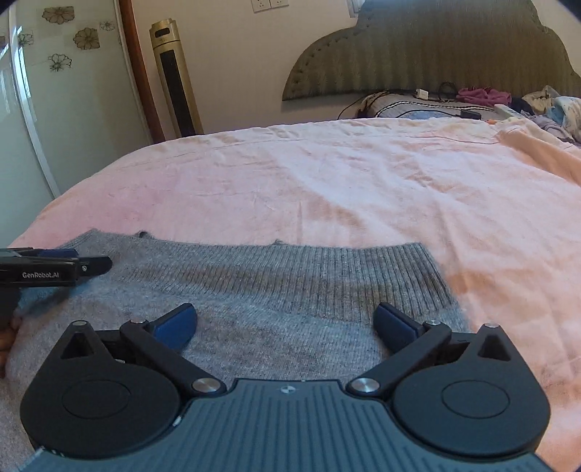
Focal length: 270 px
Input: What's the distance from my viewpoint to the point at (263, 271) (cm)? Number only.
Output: 18.0
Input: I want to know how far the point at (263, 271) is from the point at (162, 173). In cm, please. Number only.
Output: 36.9
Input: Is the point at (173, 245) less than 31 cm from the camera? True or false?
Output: true
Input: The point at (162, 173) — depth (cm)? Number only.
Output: 44.4
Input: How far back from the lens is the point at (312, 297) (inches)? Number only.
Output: 5.9
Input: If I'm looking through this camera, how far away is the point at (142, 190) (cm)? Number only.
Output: 39.2
